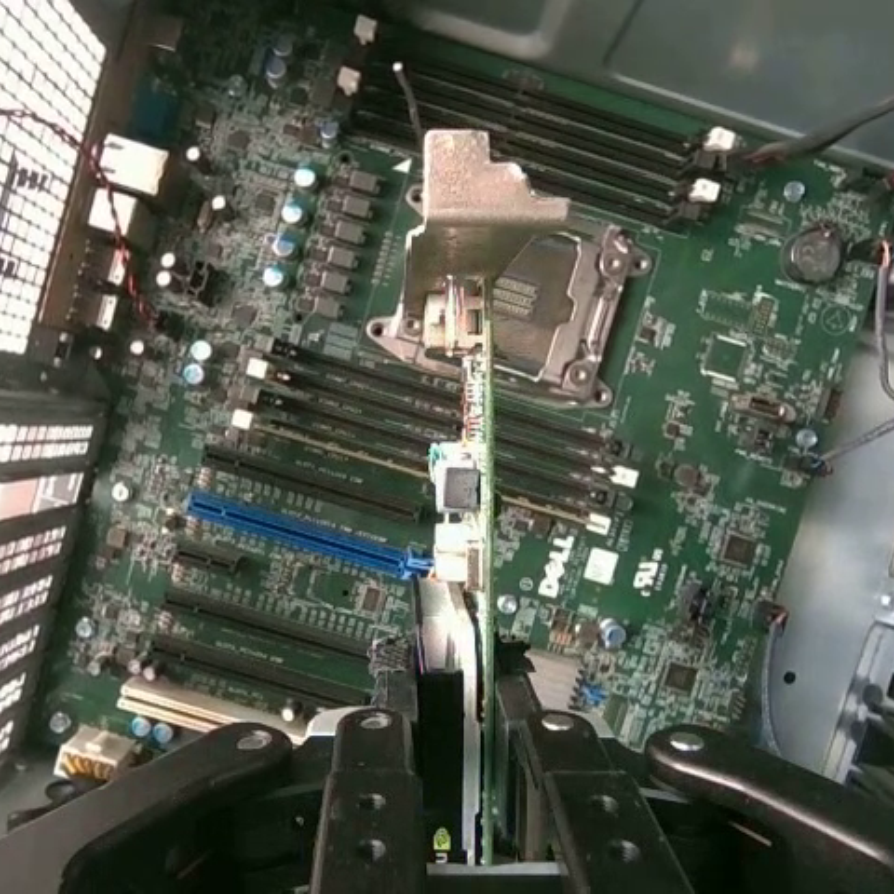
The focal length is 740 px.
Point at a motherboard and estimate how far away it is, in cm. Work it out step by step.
Pixel: (678, 330)
Endpoints: (99, 361), (819, 468)
Span in the image = sqrt((819 - 99)**2 + (468 - 361)**2) = 728 px
Physical span ~ 29.1 cm
Distance = focal length * physical span / span in the image = 740 * 29.1 / 728 = 29.6 cm
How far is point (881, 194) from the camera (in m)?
0.29
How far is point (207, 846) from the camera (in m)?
0.09
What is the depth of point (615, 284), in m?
0.29
